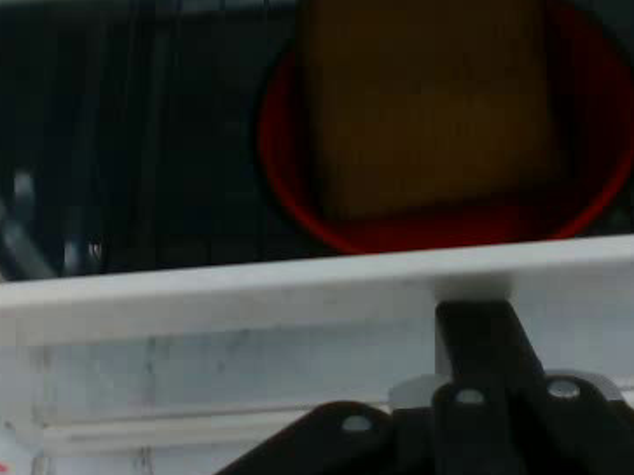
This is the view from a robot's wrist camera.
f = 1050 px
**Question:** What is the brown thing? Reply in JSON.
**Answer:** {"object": "brown, square-edged block, possibly a sponge or bread"}

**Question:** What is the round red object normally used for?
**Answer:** It looks like a dish, which is normally used for holding or serving food.

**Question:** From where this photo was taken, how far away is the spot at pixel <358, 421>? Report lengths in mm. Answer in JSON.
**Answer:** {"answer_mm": 142}

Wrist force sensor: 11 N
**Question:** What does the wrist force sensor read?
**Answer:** The wrist force sensor reads 11 N.

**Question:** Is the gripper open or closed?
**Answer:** It looks closed

